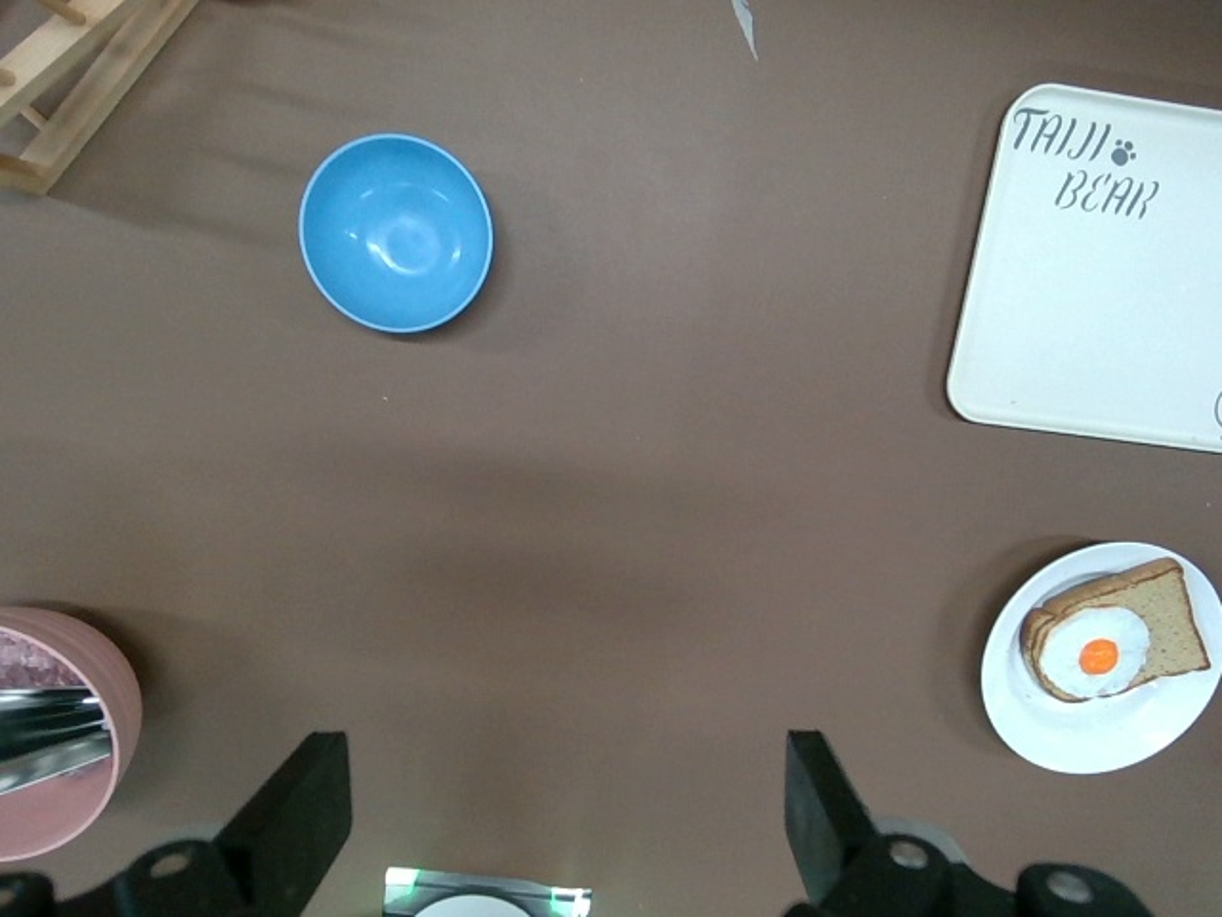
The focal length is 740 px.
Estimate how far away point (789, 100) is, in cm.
56.1
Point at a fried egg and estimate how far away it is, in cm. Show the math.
Location: (1093, 658)
Edges: (1080, 695), (1109, 608)
Apparent size = √((1109 - 1080)² + (695 - 608)²) = 92 px
Physical size ≈ 8.2 cm
Distance = focal length · physical size / apparent size = 740 · 8.2 / 92 = 66.0 cm
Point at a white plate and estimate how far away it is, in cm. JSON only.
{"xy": [1110, 734], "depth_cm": 67.0}
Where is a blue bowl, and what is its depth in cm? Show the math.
Location: (396, 220)
Edges: (396, 134), (396, 331)
Apparent size = 331 - 134 = 197 px
Physical size ≈ 13.6 cm
Distance = focal length · physical size / apparent size = 740 · 13.6 / 197 = 51.1 cm
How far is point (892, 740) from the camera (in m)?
0.686
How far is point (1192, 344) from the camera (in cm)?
61.8
